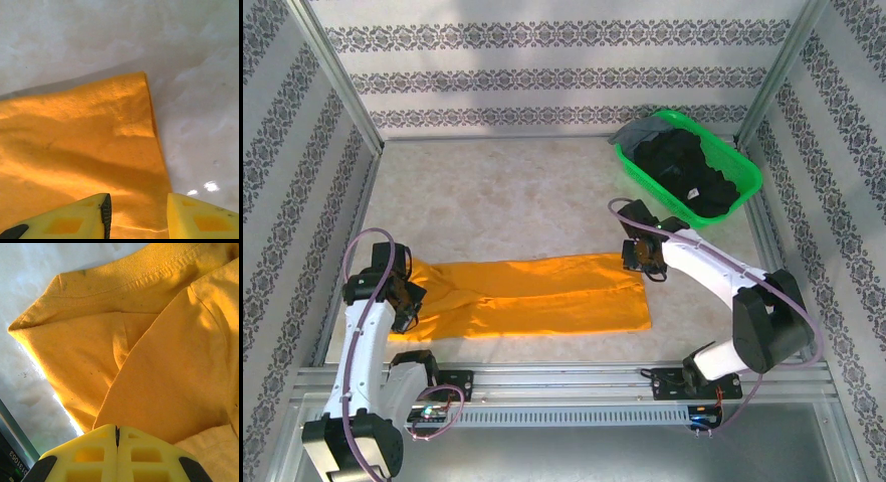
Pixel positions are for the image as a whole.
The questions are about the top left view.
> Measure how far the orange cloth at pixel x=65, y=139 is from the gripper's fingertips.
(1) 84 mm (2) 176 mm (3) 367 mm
(1) 84 mm
